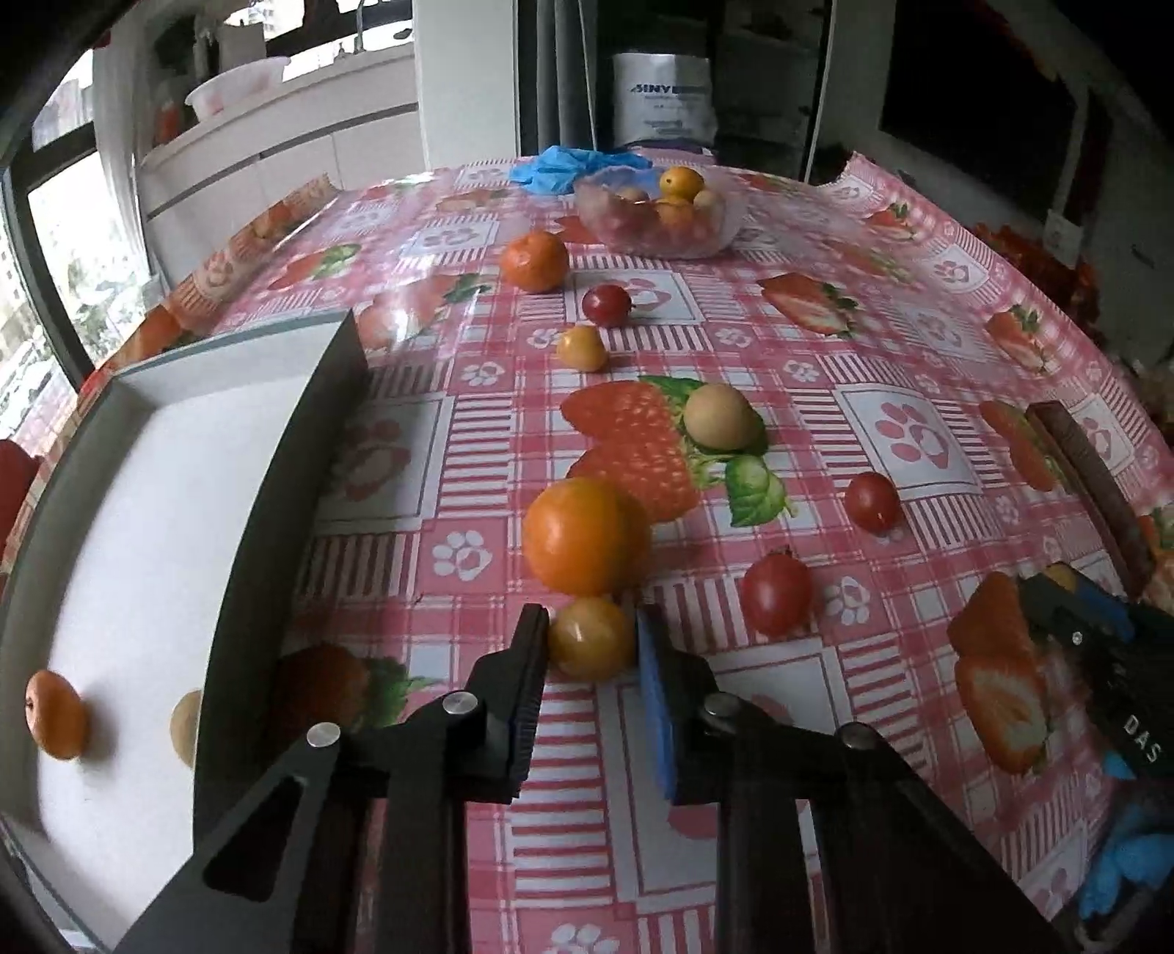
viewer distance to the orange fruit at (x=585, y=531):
5 inches
